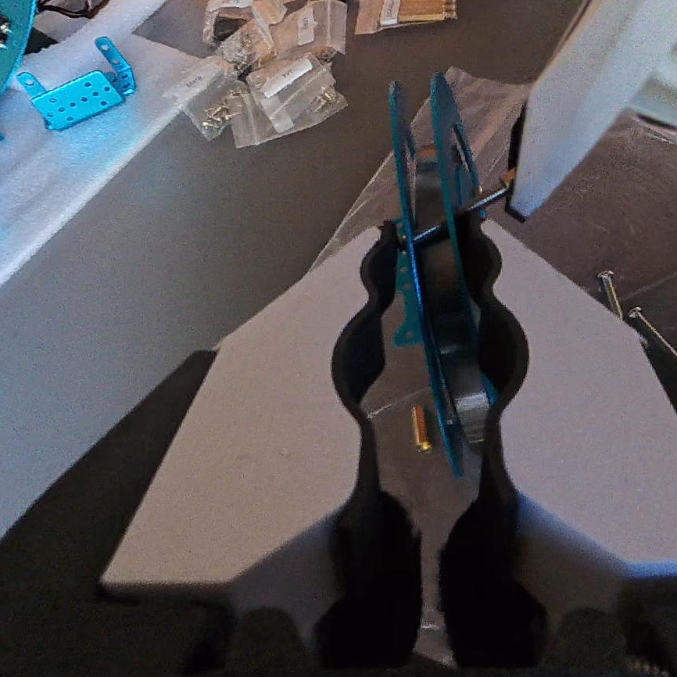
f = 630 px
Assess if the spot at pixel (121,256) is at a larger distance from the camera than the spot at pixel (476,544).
yes
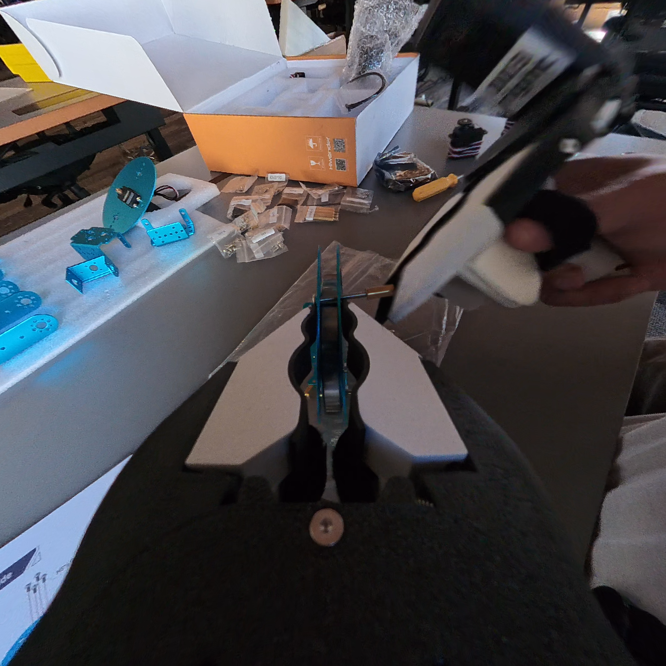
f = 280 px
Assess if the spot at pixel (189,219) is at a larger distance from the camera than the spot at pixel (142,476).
yes
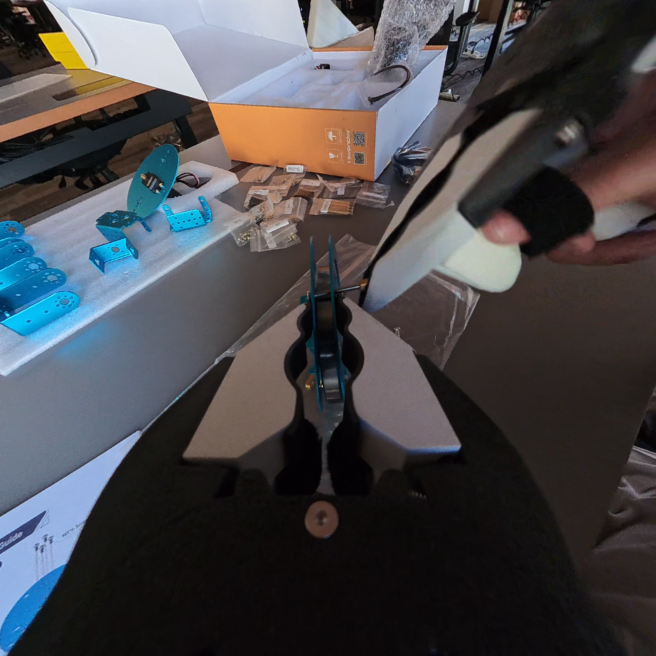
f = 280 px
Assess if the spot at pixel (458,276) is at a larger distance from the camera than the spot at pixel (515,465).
yes
